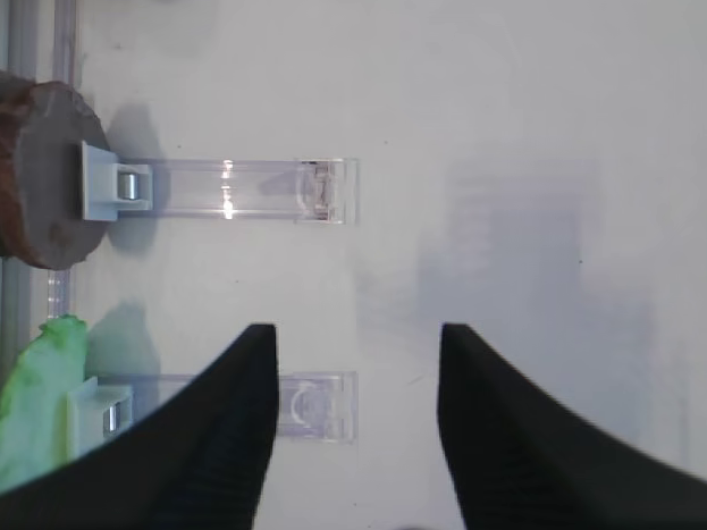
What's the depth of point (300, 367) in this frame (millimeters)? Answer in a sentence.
The distance from the camera to point (300, 367) is 326 mm.
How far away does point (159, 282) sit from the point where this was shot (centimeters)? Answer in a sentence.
The range from the camera to point (159, 282) is 32.5 cm.
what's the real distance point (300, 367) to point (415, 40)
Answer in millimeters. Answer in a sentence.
The direct distance between point (300, 367) and point (415, 40) works out to 202 mm.
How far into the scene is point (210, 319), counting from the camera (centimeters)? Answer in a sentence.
Seen from the camera, point (210, 319) lies at a depth of 32.5 cm.
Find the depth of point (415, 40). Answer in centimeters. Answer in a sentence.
The range from the camera to point (415, 40) is 31.8 cm.
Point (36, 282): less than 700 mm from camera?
Yes
